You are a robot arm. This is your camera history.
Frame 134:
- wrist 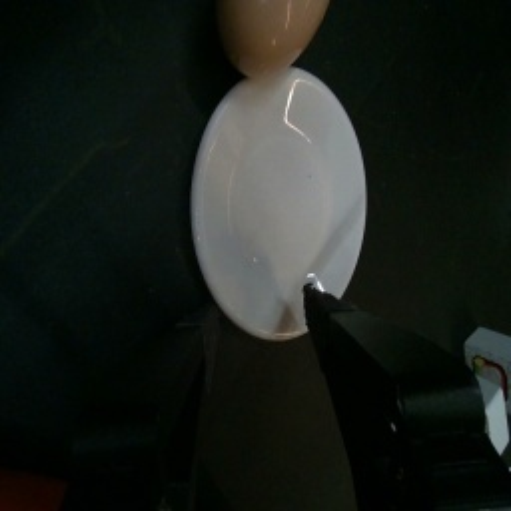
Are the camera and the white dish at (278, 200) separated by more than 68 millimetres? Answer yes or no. Yes.
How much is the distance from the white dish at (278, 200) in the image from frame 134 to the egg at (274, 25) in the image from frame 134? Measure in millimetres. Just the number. 61
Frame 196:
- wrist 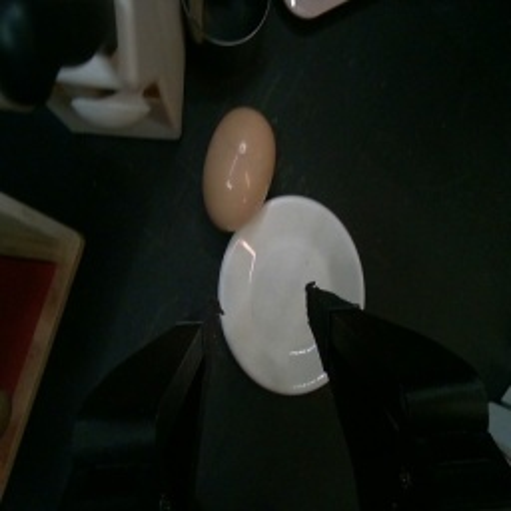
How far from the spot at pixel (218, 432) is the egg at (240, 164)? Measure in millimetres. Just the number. 138
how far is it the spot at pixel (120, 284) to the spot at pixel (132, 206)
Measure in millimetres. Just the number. 42
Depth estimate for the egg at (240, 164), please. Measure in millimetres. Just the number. 191
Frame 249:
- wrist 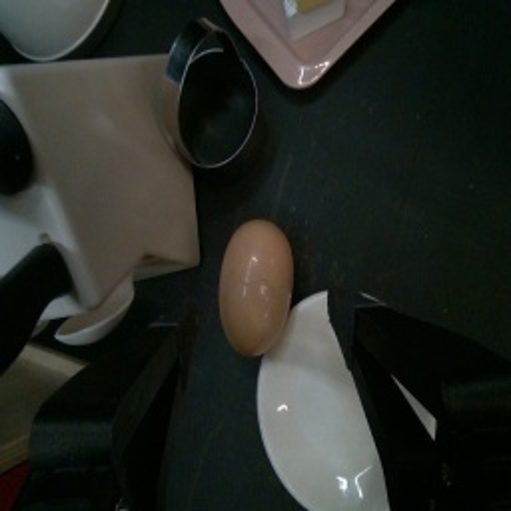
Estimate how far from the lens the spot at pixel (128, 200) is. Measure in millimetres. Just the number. 157
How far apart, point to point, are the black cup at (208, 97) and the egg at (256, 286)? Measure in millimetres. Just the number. 133
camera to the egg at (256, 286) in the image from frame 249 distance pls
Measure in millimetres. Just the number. 183
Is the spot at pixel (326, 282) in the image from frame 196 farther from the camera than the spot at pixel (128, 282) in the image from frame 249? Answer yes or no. Yes.
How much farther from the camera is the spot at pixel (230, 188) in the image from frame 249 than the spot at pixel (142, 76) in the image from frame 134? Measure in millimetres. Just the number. 109
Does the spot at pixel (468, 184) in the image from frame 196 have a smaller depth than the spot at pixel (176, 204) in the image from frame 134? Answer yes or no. No.
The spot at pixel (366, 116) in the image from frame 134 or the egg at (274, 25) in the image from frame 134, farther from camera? spot at pixel (366, 116) in the image from frame 134
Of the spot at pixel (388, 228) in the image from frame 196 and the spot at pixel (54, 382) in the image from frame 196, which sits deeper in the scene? spot at pixel (388, 228) in the image from frame 196
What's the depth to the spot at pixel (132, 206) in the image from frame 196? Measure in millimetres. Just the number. 223
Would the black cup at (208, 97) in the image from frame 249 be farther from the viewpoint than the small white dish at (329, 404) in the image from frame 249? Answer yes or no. Yes.
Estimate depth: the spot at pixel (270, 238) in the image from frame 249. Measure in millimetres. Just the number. 192
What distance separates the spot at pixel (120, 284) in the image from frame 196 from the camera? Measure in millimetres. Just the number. 218
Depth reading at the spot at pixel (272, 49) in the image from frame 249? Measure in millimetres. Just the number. 239
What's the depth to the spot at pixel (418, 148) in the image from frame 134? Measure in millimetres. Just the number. 225
